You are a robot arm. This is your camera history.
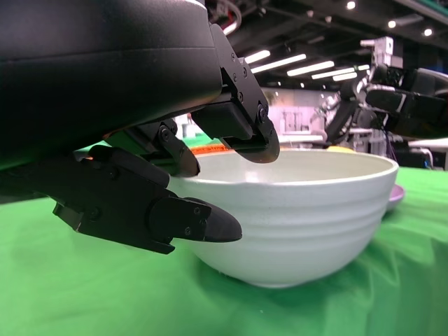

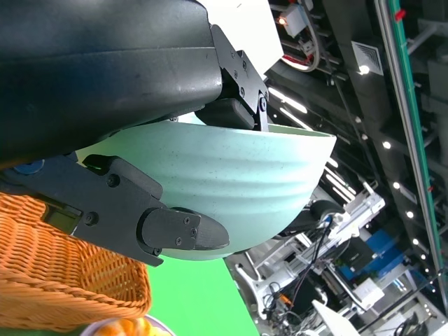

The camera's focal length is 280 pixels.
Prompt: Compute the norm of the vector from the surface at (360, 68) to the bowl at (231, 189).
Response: Approx. 4793 mm

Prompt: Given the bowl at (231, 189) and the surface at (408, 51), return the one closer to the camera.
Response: The bowl at (231, 189)

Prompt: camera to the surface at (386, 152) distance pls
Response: Approx. 5257 mm

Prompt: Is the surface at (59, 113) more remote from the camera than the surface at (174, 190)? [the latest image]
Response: No

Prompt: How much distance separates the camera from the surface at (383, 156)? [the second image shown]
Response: Approx. 5361 mm

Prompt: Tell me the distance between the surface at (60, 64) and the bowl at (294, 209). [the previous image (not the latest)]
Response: Approx. 129 mm

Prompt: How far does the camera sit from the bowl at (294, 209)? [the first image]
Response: Approx. 156 mm

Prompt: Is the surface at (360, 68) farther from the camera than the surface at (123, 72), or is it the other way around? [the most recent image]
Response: The surface at (360, 68)

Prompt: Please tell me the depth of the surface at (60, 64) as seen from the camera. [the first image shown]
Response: Approx. 64 mm

